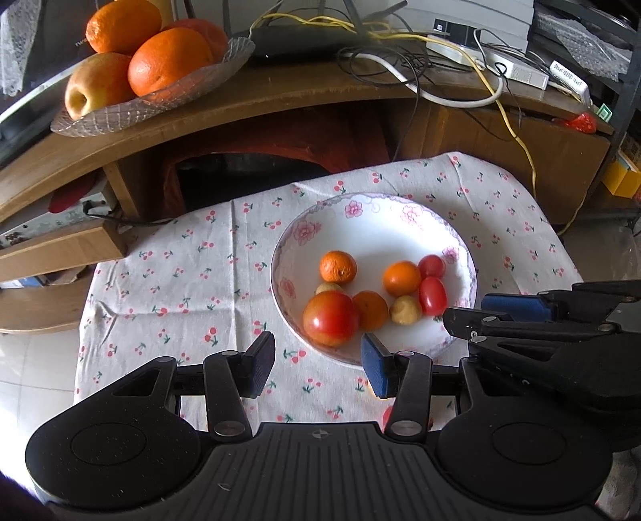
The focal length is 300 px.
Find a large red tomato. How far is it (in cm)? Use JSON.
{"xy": [330, 318], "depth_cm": 21.0}
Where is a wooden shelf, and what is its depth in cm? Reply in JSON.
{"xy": [320, 96], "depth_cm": 26.6}
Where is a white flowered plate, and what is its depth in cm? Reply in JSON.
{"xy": [400, 225], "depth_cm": 30.5}
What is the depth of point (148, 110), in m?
0.216
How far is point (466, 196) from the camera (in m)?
0.342
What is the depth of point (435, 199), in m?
0.342
